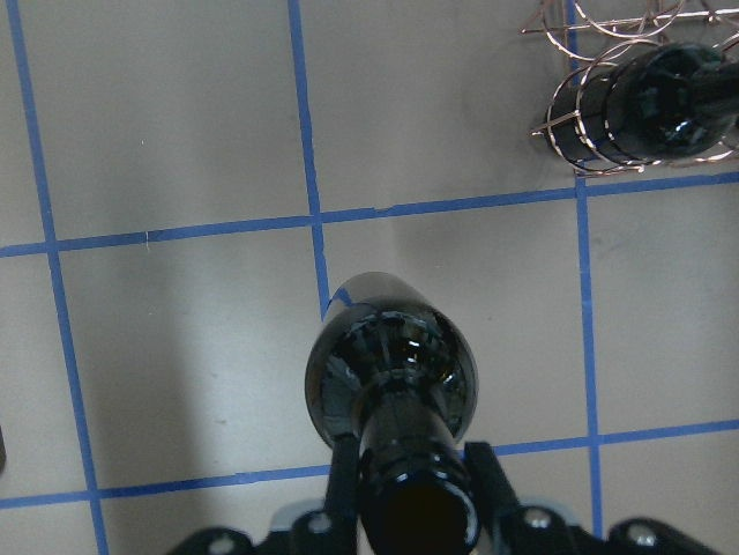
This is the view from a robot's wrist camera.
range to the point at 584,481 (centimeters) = 53
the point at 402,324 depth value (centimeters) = 22
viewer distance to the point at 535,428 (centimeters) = 52
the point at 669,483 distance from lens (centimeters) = 53
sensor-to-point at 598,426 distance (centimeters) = 52
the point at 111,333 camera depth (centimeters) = 50
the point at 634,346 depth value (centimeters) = 51
